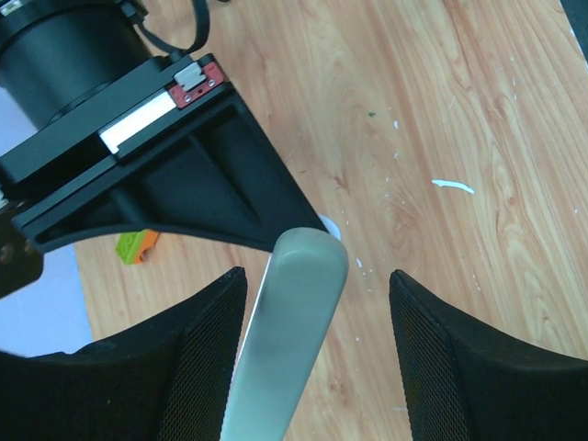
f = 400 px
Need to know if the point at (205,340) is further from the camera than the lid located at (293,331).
No.

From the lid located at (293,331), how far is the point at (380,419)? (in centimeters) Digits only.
25.7

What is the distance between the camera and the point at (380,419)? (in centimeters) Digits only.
34.9

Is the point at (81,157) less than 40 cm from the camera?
Yes.

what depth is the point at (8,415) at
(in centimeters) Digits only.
4.2

